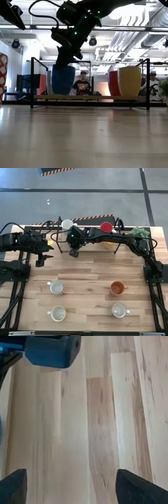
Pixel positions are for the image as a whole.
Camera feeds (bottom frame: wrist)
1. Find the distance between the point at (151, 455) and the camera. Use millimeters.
354 mm
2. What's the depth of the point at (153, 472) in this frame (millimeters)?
343 mm
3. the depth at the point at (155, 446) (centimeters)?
36.0 cm
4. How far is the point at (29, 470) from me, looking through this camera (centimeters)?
34.7 cm
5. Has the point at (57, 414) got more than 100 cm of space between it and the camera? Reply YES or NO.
NO
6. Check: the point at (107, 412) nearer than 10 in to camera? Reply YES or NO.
NO
